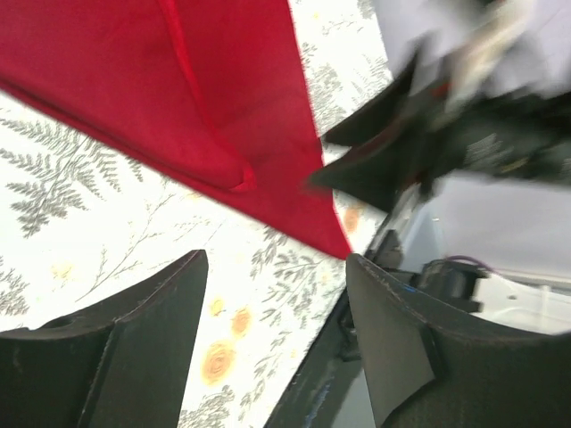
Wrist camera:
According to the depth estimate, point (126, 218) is 25.2 cm from the camera.
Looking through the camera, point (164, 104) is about 26.8 cm away.
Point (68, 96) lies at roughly 21.9 cm from the camera.
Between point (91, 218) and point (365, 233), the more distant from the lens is point (365, 233).
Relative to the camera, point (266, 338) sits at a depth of 36.7 cm.
